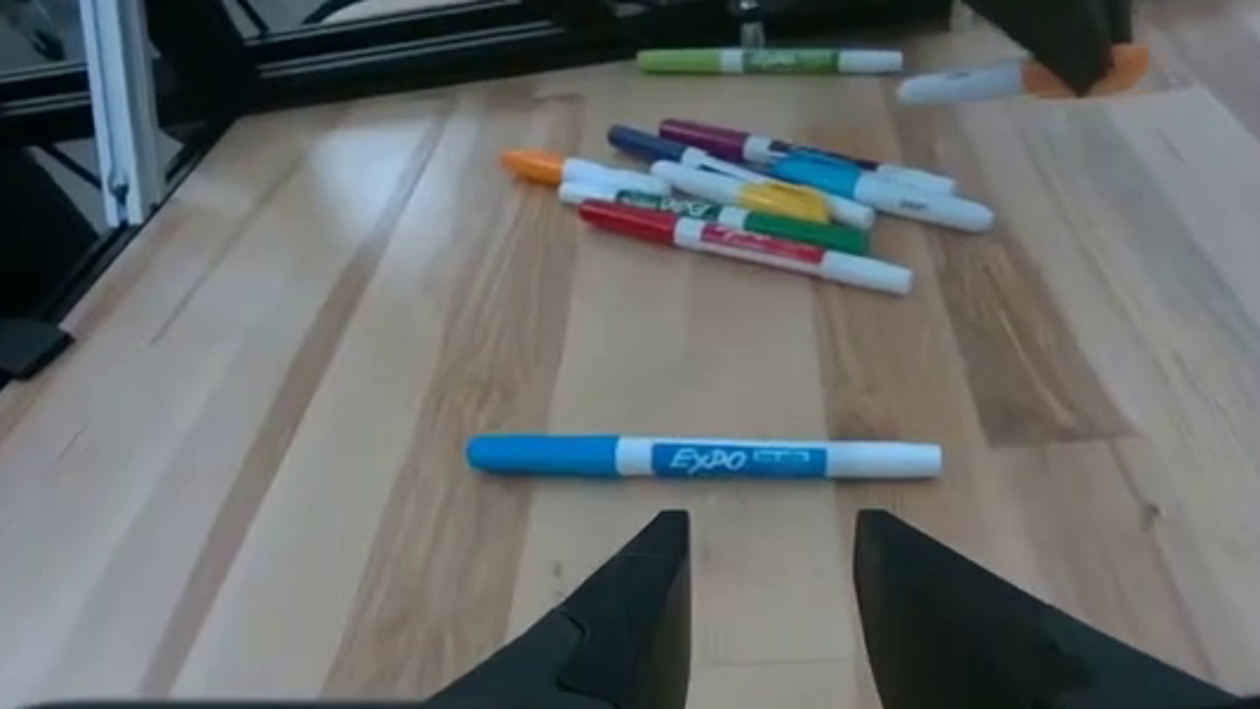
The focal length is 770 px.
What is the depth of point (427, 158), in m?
0.377
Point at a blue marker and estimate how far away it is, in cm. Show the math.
Pixel: (500, 455)
Endpoints: (467, 454), (940, 461)
Size in pixels = √((940 − 467)² + (461 − 454)²) = 473 px
Actual size ≈ 13.5 cm
Depth = focal length × actual size / size in pixels = 770 × 13.5 / 473 = 22.0 cm
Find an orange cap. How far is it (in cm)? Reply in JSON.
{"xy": [533, 163], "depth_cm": 33.9}
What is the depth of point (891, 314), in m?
0.254
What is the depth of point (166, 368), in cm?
29.3
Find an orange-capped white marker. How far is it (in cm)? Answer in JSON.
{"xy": [1013, 78], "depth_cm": 25.6}
